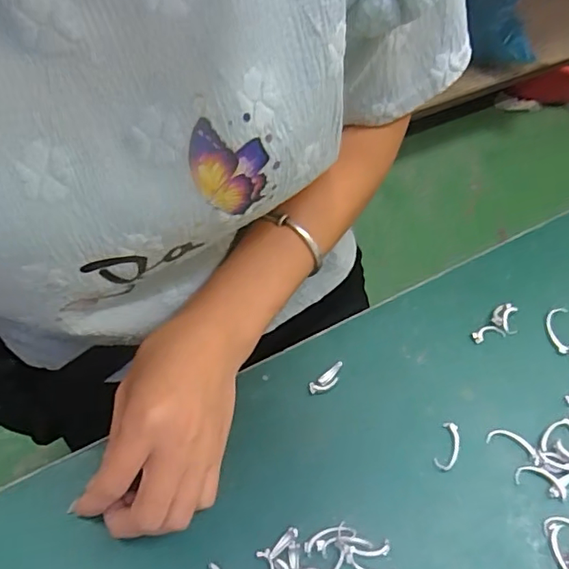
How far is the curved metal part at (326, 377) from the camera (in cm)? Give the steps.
Edges: (308, 391), (343, 365)
Physical size ≈ 2.8 cm
Size in pixels = √((343 − 308)² + (391 − 365)²) = 44 px
Focal length ≈ 540 px
Distance from the camera = focal length × physical size / size in pixels = 540 × 2.8 / 44 = 34.4 cm
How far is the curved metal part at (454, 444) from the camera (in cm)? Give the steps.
Edges: (455, 423), (442, 472)
Physical size ≈ 3.1 cm
Size in pixels = √((455 − 442)² + (472 − 423)²) = 51 px
Distance from the camera = focal length × physical size / size in pixels = 540 × 3.1 / 51 = 32.8 cm
